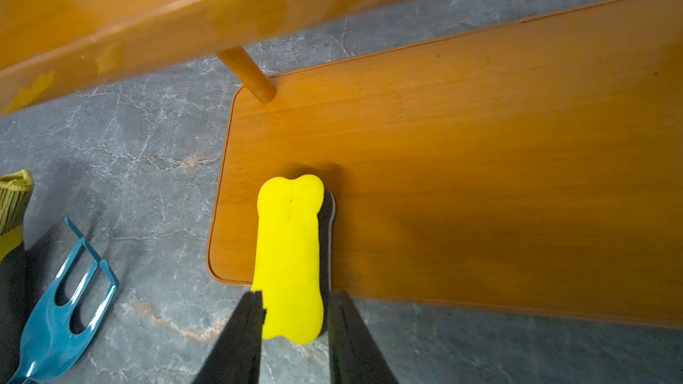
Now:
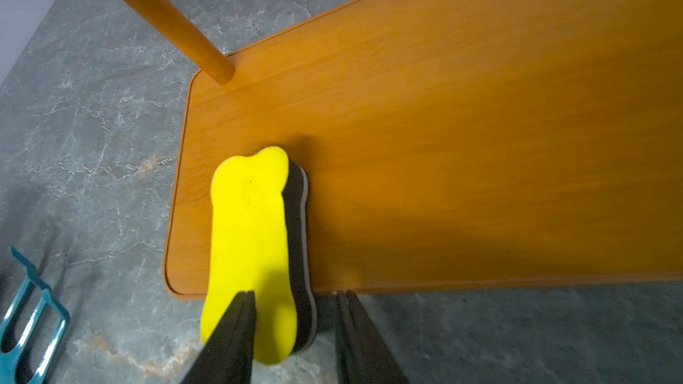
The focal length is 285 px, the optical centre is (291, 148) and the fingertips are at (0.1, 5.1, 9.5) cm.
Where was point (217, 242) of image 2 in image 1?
[261, 245]
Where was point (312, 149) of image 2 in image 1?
[340, 177]
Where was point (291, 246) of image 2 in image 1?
[321, 258]
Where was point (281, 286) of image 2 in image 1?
[312, 287]
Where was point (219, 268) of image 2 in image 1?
[262, 266]
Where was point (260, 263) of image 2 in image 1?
[296, 268]
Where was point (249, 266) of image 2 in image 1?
[287, 269]
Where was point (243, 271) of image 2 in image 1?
[282, 272]
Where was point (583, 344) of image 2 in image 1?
[531, 356]
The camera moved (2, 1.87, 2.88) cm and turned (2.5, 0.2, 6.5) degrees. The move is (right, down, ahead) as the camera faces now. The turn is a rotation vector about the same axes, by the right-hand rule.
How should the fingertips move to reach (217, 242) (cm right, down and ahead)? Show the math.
Same point in image 1: (261, 245)
Lens distortion: small
With the camera's turn undone = (261, 245) rotated by (-2.5, -0.2, -6.5) degrees = (272, 262)
Disparity in x = 272 - 217 = 55 px
Pixels from centre = 272 - 291 = -19 px
Depth = (focal length * move right - pixels from centre * move ahead) / disparity = (285 * 2 - (-19) * 2.88) / 55 = (570 - (-54.72)) / 55 = 624.72 / 55 = 11.4 cm
Right of the camera ~ -2.9 cm
Down from the camera ~ 3.5 cm
From the fingertips = (right, down, depth) - fingertips = (-2.9, 3.5, 11.4) - (0.1, 5.1, 9.5) = (-3.0, -1.6, 1.9) cm
Would closing now pinch that exact spot? no
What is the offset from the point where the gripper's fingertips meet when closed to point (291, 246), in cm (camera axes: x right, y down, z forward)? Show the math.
Same point in image 1: (321, 258)
Lens distortion: small
With the camera's turn undone = (321, 258) rotated by (-2.5, -0.2, -6.5) degrees = (334, 268)
Disparity in x = 334 - 291 = 43 px
Pixels from centre = 334 - 291 = 43 px
Depth = (focal length * move right - pixels from centre * move ahead) / disparity = (285 * 2 - 43 * 2.88) / 43 = (570 - 123.84) / 43 = 446.16 / 43 = 10.4 cm
Right of the camera ~ 0.0 cm
Down from the camera ~ 3.3 cm
From the fingertips = (right, down, depth) - fingertips = (0.0, 3.3, 10.4) - (0.1, 5.1, 9.5) = (-0.1, -1.8, 0.9) cm
Would closing now pinch that exact spot? no
